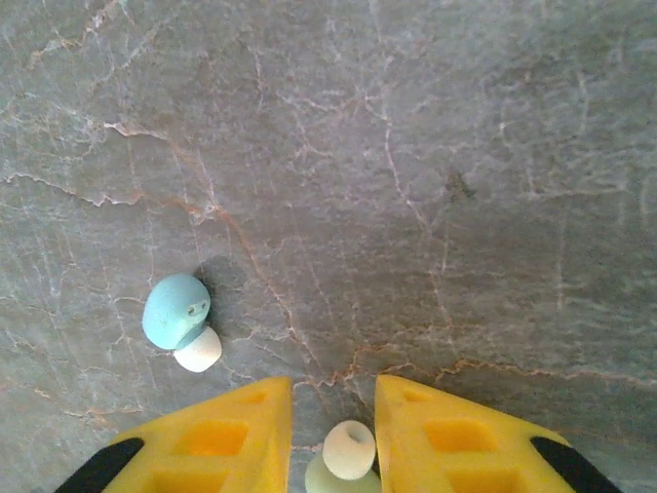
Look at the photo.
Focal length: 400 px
In camera coordinates, the half-cropped bud at (349, 449) has a depth of 3.7 inches.
Between point (362, 343) and point (180, 268), the more distant from the lens is point (180, 268).
Point (327, 187) has a depth from the camera of 3.2 inches.
Measured from the camera, the closer of point (544, 309) and point (4, 117) is point (544, 309).
In the real scene, point (544, 309) and the half-cropped bud at (349, 449) are separated by 2.1 inches, point to point.
Point (365, 396) sits 3.7 inches from the camera.
The Euclidean distance from point (180, 268) to point (365, 396) measures 2.4 inches.
